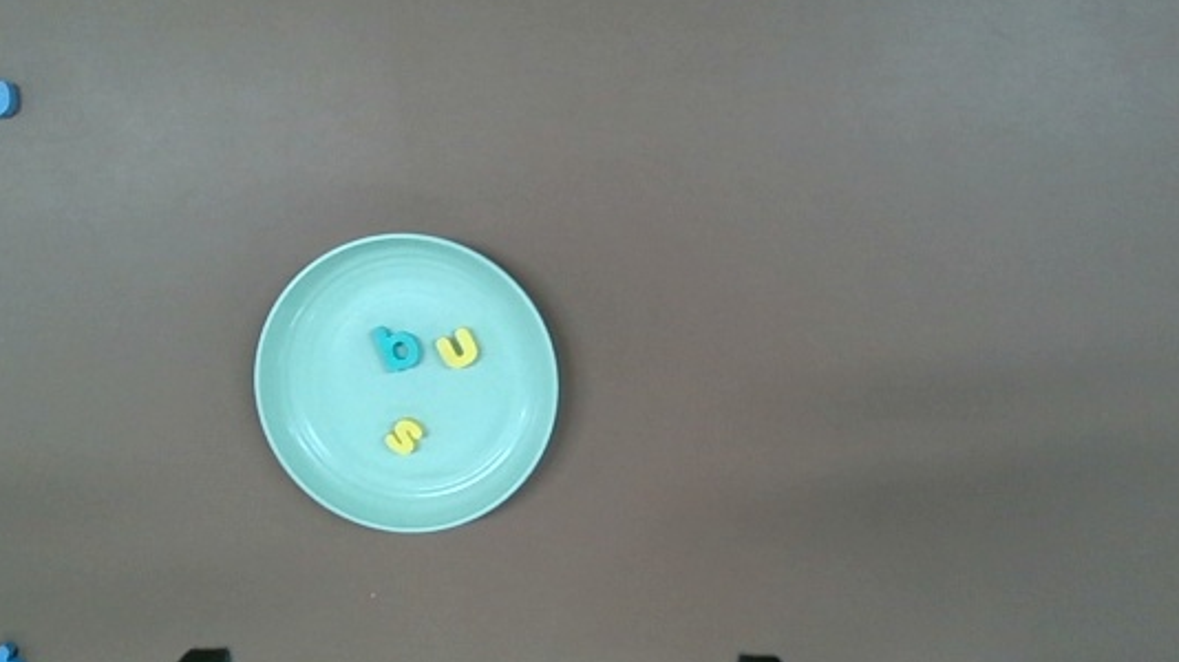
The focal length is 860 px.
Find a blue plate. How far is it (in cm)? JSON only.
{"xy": [338, 382], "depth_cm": 57.6}
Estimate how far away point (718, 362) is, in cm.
57.4
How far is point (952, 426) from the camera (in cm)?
57.8
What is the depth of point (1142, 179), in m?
0.55
